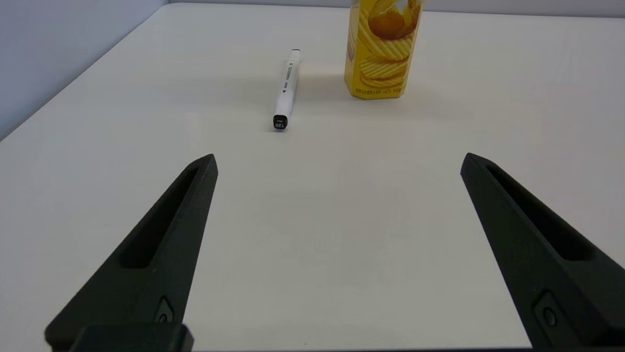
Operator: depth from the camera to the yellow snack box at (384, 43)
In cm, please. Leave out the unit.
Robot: 30.7
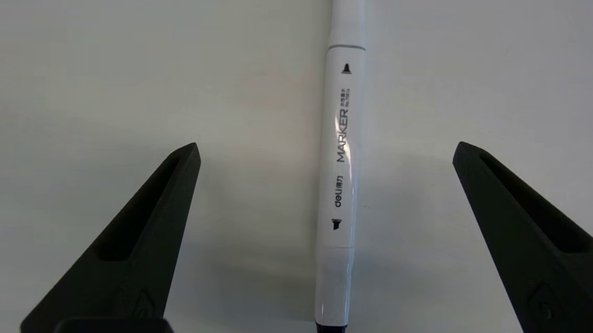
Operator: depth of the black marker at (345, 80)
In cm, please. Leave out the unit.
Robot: 14.2
